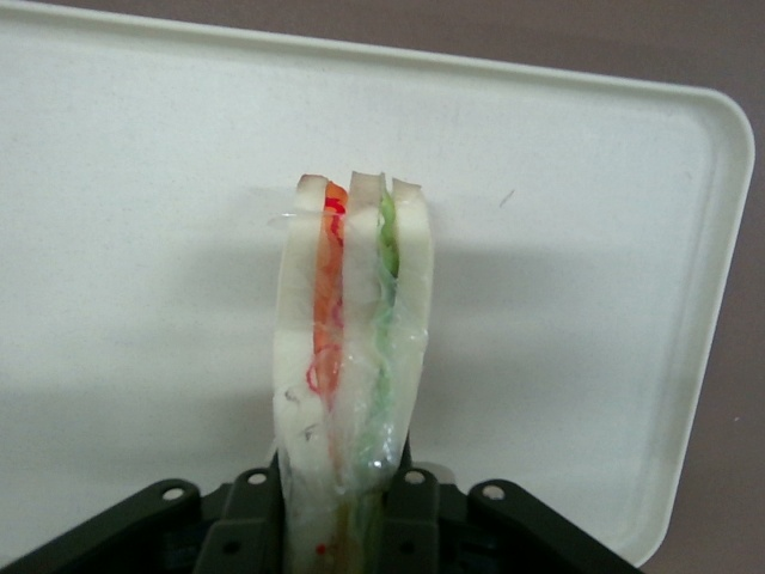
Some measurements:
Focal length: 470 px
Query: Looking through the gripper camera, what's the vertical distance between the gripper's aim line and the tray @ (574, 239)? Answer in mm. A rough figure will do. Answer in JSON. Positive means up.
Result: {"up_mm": 67}
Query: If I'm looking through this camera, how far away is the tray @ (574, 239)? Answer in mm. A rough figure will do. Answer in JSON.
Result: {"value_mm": 218}
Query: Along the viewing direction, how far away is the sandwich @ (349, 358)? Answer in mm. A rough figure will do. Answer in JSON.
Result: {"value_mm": 124}
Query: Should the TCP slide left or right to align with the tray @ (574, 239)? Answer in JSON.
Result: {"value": "right"}
